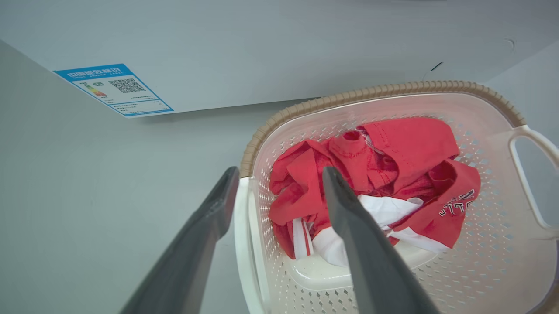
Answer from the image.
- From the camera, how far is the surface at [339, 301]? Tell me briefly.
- I'd say 26.0 cm.
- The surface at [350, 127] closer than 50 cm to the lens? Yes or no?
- yes
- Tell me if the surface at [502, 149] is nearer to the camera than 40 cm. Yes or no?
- yes
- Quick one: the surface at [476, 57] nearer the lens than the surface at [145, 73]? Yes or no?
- no
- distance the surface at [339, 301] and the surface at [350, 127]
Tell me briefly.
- approx 21.1 cm
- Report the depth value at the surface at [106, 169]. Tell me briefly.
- It's 31.8 cm away.
